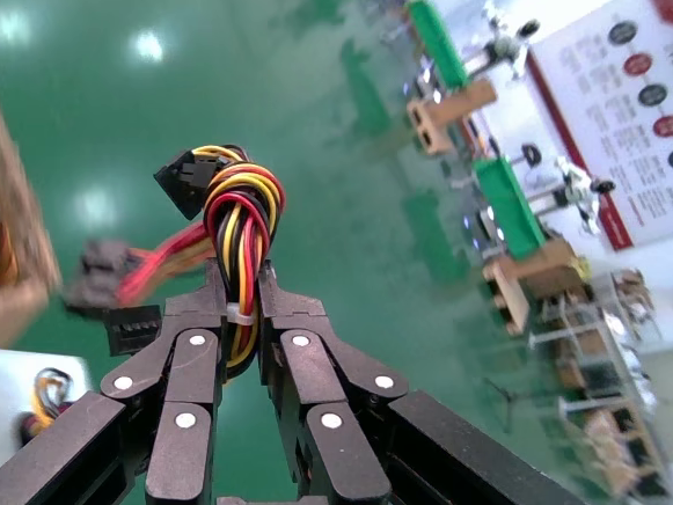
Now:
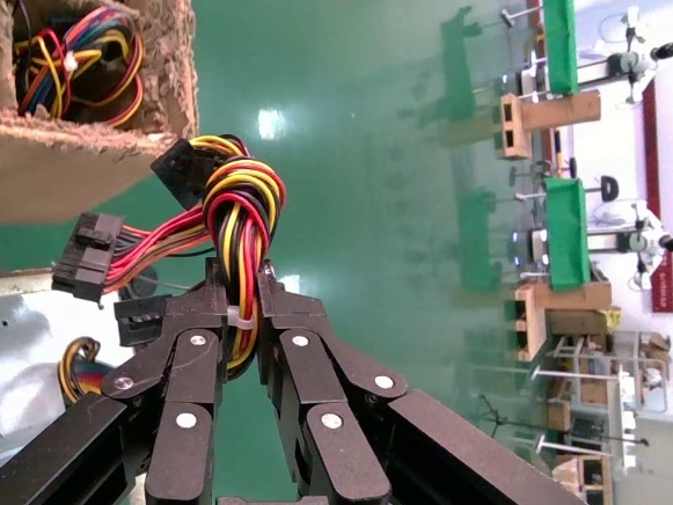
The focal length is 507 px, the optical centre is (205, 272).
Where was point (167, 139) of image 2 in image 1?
[38, 285]
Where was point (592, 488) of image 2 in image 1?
[628, 436]
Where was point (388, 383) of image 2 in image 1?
on the gripper
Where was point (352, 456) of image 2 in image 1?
on the gripper
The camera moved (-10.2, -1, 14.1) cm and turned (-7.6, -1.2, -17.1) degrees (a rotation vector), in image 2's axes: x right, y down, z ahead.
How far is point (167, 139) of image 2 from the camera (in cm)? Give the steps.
In image 1: (38, 285)
Lens distortion: small
Corrected for the turn = (38, 285) rotated by (7.6, 1.2, 17.1) degrees = (61, 170)
Disparity in x = 61 - 167 = -106 px
Pixels from centre = 61 - 205 = -144 px
Depth = (focal length * move right - pixels from centre * move ahead) / disparity = (507 * (-10.2) - (-144) * 14.1) / (-106) = (-5171.4 - (-2030.4)) / (-106) = -3141 / (-106) = 29.6 cm
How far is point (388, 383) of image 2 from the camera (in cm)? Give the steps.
In image 1: it moves with the camera, so can't triangulate
Depth by eye ≈ 9.9 cm
